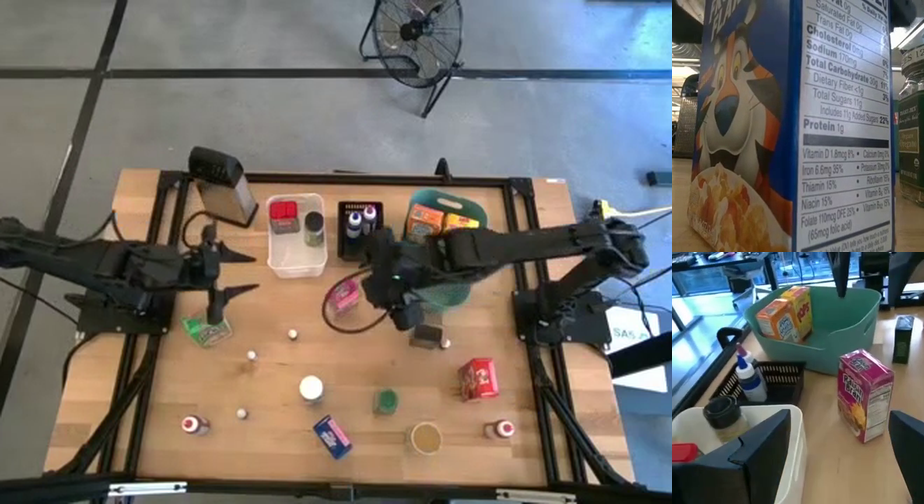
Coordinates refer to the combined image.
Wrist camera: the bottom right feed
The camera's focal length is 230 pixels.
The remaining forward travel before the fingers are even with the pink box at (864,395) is 166 millimetres.
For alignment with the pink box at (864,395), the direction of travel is right.
